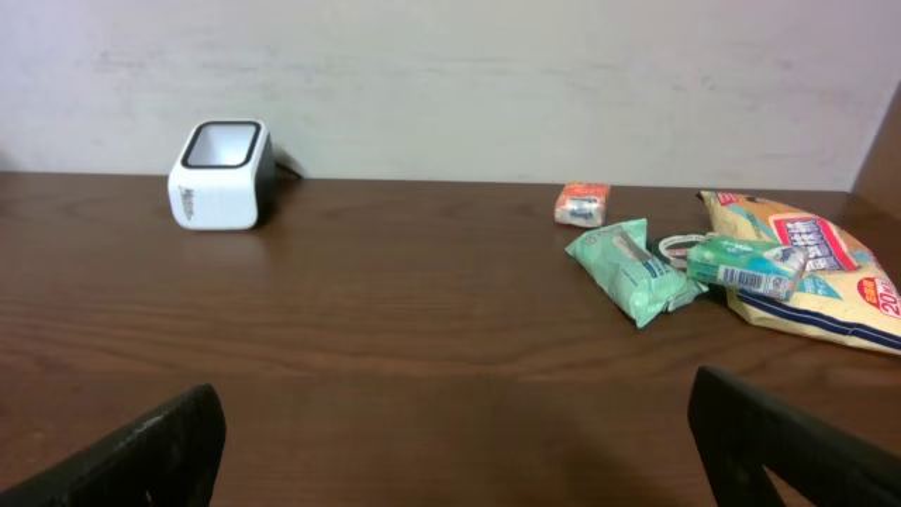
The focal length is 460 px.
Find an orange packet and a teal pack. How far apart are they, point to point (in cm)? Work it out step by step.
Orange packet: pixel (583, 204), depth ≈ 50.1 cm
Teal pack: pixel (732, 265), depth ≈ 34.8 cm
Offset across the image ≈ 9.3 cm
Depth offset = 50.1 - 34.8 = 15.3 cm
Total distance = √(offset across the image² + depth offset²) = √(9.3² + 15.3²) = 17.9 cm
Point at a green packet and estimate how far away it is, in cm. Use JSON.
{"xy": [635, 268], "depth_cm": 37.9}
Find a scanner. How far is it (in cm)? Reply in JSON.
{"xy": [220, 175], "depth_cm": 46.2}
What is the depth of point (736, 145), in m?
0.586
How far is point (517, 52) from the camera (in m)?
0.534
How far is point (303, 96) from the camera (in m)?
0.561
